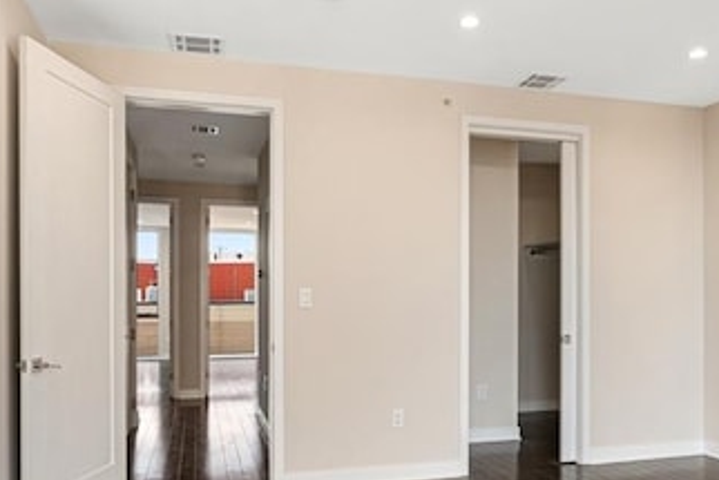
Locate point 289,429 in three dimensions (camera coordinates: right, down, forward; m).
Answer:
(-0.44, 1.22, 4.08)

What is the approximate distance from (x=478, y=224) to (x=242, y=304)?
9.33 meters

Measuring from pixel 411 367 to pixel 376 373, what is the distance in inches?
10.1

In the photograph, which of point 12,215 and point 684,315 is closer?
point 12,215

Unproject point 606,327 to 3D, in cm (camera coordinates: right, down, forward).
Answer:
(188, 67, 474)

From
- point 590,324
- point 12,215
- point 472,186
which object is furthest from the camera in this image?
point 472,186

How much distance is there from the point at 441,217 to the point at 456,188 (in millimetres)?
232

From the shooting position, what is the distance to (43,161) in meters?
3.28

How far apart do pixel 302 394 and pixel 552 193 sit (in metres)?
4.11

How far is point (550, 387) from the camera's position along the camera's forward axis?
6701 millimetres

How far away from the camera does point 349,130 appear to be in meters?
4.38

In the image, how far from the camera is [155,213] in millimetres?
11331

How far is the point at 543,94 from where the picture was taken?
4746mm

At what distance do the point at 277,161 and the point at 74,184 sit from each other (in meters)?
1.24

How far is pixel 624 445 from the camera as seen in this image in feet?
15.3

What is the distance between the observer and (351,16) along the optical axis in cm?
358

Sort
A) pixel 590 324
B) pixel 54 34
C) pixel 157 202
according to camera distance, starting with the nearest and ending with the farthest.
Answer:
1. pixel 54 34
2. pixel 590 324
3. pixel 157 202

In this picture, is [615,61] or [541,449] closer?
[615,61]

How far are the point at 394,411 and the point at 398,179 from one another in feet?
5.16

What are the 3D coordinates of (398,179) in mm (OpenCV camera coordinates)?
(280, -395, 4426)

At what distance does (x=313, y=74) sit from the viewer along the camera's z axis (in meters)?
4.36

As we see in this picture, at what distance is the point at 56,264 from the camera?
3.32 meters

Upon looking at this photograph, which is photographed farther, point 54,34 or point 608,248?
point 608,248
